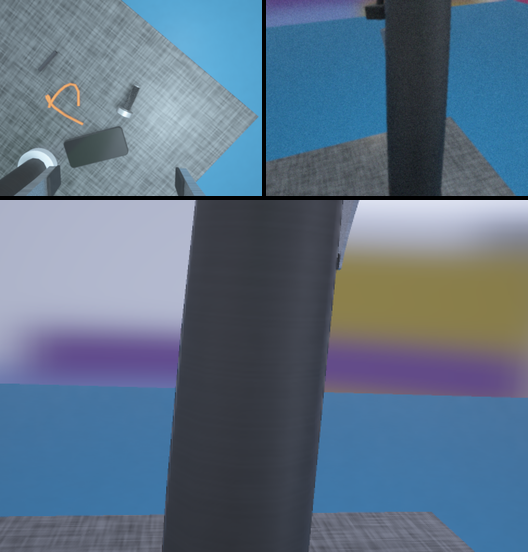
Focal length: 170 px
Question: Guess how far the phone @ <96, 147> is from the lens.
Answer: 41.0 centimeters

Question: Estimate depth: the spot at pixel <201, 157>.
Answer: 40.8 centimeters

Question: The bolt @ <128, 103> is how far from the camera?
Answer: 37.8 centimeters

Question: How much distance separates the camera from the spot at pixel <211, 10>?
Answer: 106.5 centimeters

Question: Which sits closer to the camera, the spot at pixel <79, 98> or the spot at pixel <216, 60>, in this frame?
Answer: the spot at pixel <79, 98>

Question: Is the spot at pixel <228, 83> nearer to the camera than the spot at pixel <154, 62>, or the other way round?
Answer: the spot at pixel <154, 62>

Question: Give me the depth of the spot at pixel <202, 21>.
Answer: 107.4 centimeters

